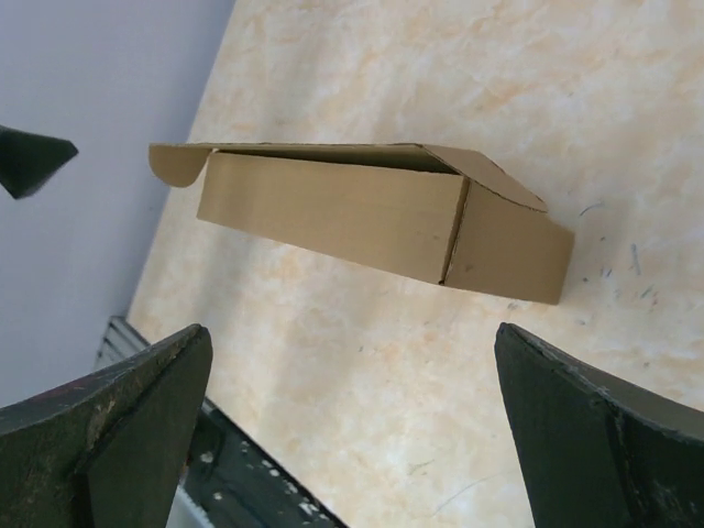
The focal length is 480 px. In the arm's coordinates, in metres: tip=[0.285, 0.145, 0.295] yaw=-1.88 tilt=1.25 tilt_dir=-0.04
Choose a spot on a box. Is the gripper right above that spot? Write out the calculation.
Box: pixel (411, 209)
Spot straight below the gripper: (584, 378)
Offset right in the picture ≈ -0.037 m
Offset up in the picture ≈ 0.085 m
Picture right, in the arm's axes = (cos(yaw), sin(yaw)) = (cos(-1.88), sin(-1.88)) = (-0.304, -0.953)
Picture up, in the arm's axes = (-sin(yaw), cos(yaw)) = (0.953, -0.304)
Move = offset right × picture right + offset up × picture up = -0.037 × (-0.304, -0.953) + 0.085 × (0.953, -0.304) = (0.092, 0.009) m
New position = tip + move = (0.285, 0.145) + (0.092, 0.009) = (0.377, 0.154) m
Distance to move = √(0.092² + 0.009²) = 0.092 m
Lined up (within 0.02 m)? 0.092 ≥ 0.02, so no
